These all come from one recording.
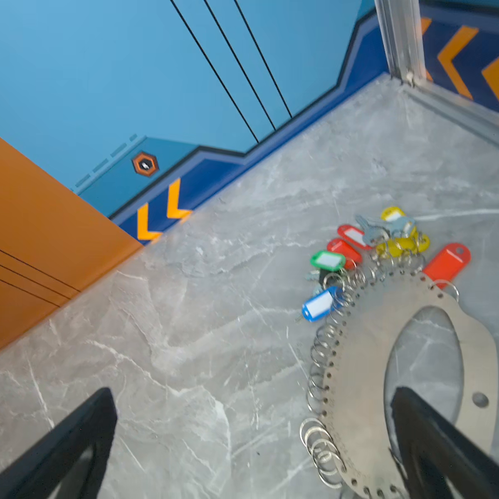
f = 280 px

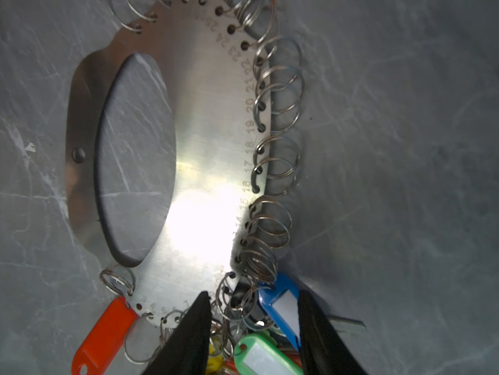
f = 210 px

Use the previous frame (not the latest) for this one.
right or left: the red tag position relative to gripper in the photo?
Right.

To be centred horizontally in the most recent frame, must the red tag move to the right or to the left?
Right.

